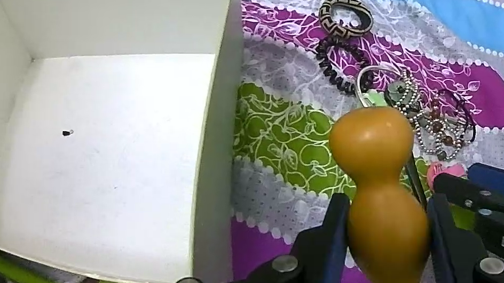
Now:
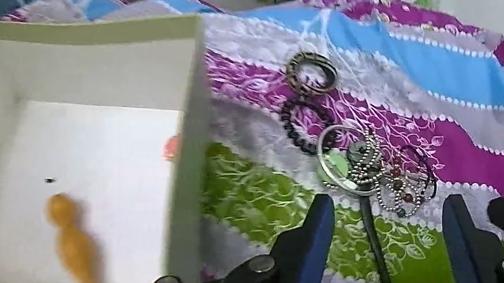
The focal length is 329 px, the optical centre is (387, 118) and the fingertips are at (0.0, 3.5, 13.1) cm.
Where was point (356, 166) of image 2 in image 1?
[396, 106]
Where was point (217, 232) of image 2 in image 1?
[249, 174]
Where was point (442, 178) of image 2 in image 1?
[480, 123]
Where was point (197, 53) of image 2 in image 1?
out of view
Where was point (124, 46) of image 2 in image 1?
out of view
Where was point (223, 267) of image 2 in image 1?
[254, 215]
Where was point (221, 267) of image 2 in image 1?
[252, 214]
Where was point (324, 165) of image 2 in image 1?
[363, 103]
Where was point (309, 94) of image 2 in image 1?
[344, 35]
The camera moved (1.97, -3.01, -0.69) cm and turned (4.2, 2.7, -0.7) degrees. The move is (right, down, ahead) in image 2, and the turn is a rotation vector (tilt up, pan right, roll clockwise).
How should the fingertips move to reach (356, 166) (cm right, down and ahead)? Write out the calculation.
Match in image 1: (396, 106)
Lens distortion: small
Corrected for the turn = (396, 106) rotated by (-4.2, -2.7, 0.7) degrees = (380, 130)
Disparity in y = 130 - 166 = -36 px
Pixels from centre = 130 - 118 = 12 px
Depth = (focal length * move down - pixels from centre * move ahead) / disparity = (329 * (-3.01) - 12 * (-0.69)) / (-36) = (-990.29 - (-8.28)) / (-36) = -982.01 / (-36) = 27.3 cm
Right of the camera = (x - centre x) * depth / focal length = (356 - 387) * 27.3 / 329 = -2.6 cm
Down from the camera = (y - centre y) * depth / focal length = (166 - 118) * 27.3 / 329 = 4.0 cm
From the fingertips = (right, down, depth) - fingertips = (-2.6, 4.0, 27.3) - (0.0, 3.5, 13.1) = (-2.6, 0.5, 14.2) cm
If I closed now, would that point be between the fingertips? no
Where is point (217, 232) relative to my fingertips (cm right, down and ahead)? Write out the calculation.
Match in image 1: (249, 174)
Lens distortion: too large to triangulate
Estimated depth ≈ 19.3 cm
Right of the camera ≈ -11.6 cm
Down from the camera ≈ 7.8 cm
From the fingertips = (right, down, depth) - fingertips = (-11.6, 7.8, 19.3) - (0.0, 3.5, 13.1) = (-11.6, 4.3, 6.2) cm
If I closed now, would that point be between the fingertips? no
